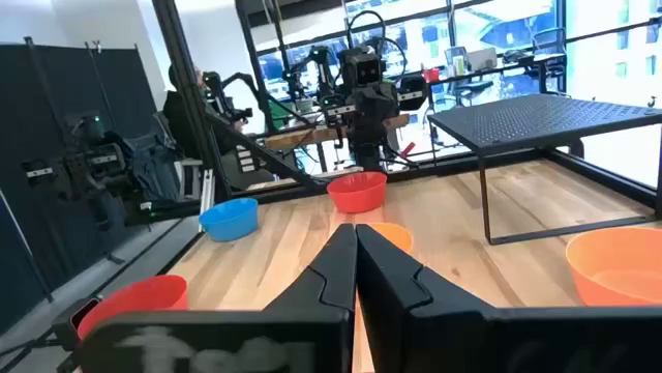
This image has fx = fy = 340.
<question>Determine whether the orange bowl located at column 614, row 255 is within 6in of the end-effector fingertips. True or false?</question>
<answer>false</answer>
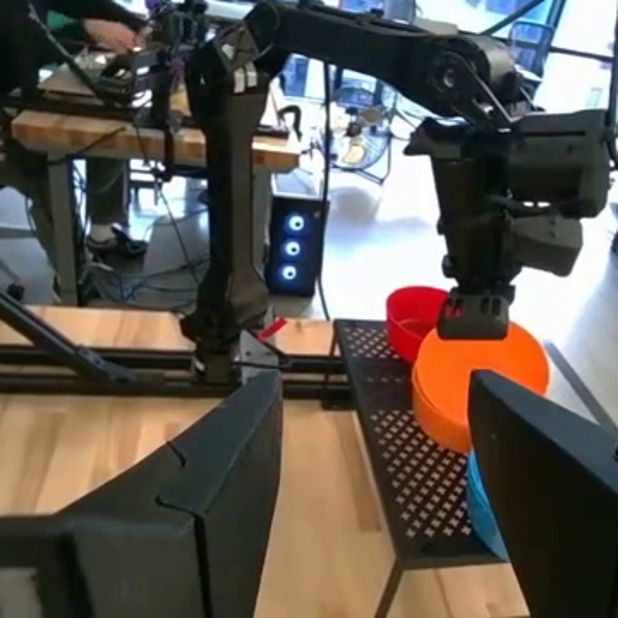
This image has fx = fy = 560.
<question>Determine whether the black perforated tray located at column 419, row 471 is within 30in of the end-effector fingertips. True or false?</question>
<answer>true</answer>
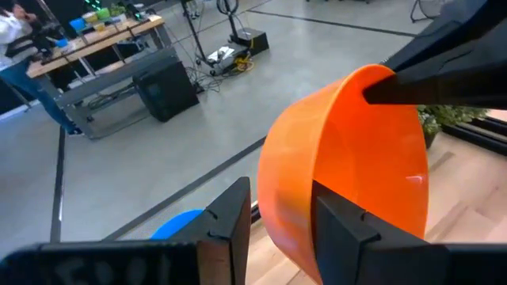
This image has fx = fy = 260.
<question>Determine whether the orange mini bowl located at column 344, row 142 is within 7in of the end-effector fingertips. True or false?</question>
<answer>true</answer>
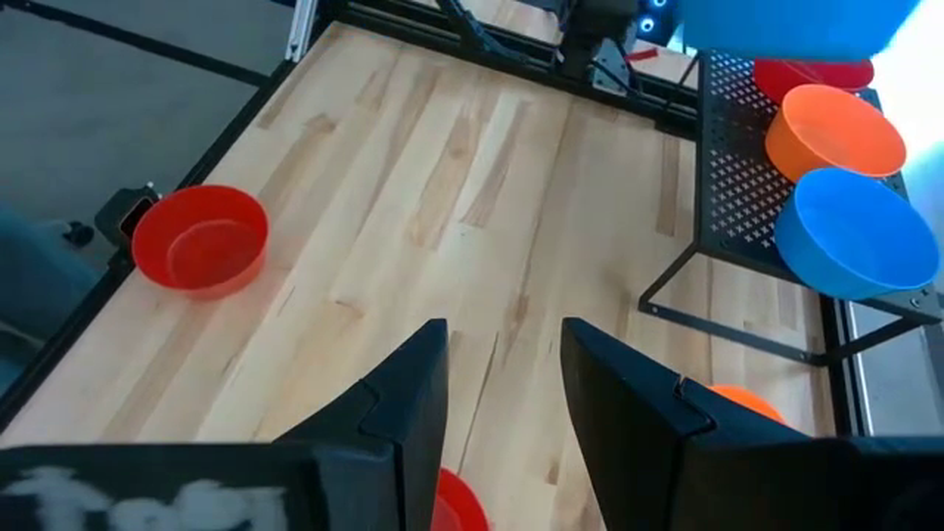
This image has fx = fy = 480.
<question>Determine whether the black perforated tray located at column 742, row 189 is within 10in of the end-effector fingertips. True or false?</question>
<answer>false</answer>
